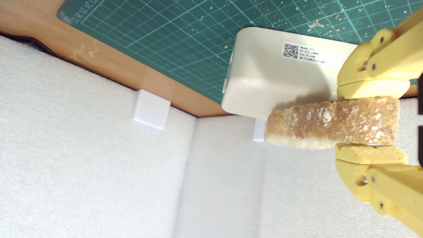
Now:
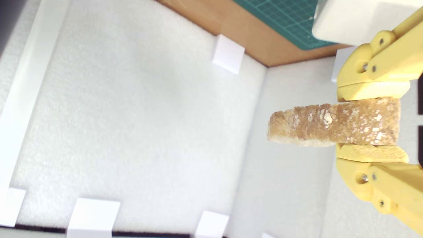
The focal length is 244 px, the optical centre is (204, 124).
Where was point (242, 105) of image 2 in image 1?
[171, 160]
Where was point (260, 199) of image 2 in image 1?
out of view
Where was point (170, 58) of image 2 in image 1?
[79, 119]
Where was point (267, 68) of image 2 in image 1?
[197, 118]
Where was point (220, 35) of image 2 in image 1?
[142, 91]
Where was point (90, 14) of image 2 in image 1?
out of view
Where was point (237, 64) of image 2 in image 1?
[162, 118]
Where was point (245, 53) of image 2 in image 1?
[171, 106]
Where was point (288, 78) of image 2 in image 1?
[217, 132]
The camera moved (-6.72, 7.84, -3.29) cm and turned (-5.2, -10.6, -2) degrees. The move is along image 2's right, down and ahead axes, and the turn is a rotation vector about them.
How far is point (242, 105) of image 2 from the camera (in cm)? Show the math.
Same point in image 1: (171, 160)
Lens distortion: small
Corrected for the turn = (171, 160) rotated by (5.2, 10.6, 2) degrees = (216, 137)
Disparity in y = 137 - 105 = 32 px
Pixels from centre = 137 - 124 = 13 px
Depth = (focal length * move down - pixels from centre * move ahead) / disparity = (244 * 7.84 - 13 * (-3.29)) / 32 = (1912.96 - (-42.77)) / 32 = 1955.73 / 32 = 61.1 cm
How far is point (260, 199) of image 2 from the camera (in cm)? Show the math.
Same point in image 1: out of view, so can't triangulate
Depth by eye ~ 55.6 cm
